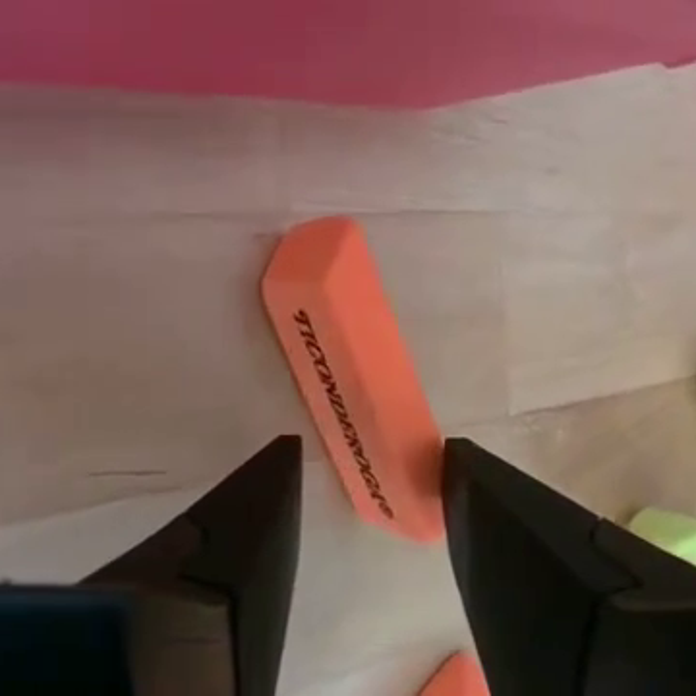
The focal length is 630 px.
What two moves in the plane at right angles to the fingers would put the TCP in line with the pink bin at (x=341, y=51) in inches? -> Left by 0.2 in, then up by 2.6 in.
